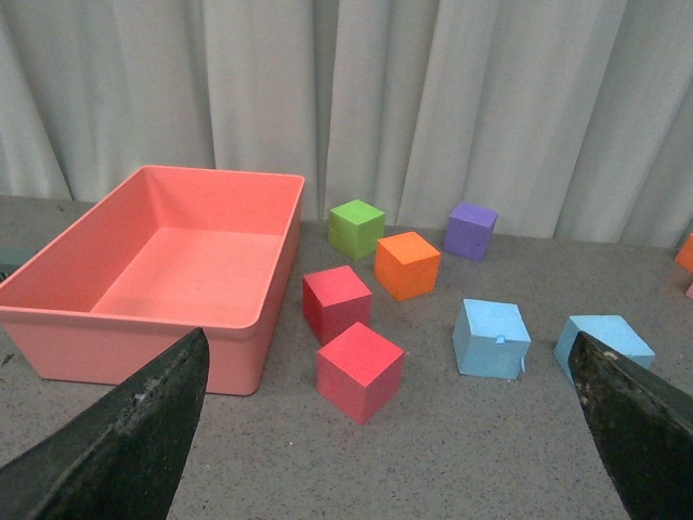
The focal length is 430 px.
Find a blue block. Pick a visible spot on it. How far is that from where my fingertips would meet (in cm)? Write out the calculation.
Where the fingertips would meet: at (389, 344), depth ≈ 10.2 cm
Blue block: at (492, 340), depth ≈ 43.2 cm
Forward = object depth − fingertip depth = 43.2 − 10.2 = 33.0 cm
Right of the fingertips ≈ 13.6 cm
Down from the fingertips ≈ 5.6 cm
Straight-line distance = √(forward² + right² + down²) = √(33.0² + 13.6² + 5.6²) = 36.1 cm
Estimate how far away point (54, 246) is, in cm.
44.0
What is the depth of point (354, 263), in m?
0.632
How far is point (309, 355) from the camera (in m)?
0.473
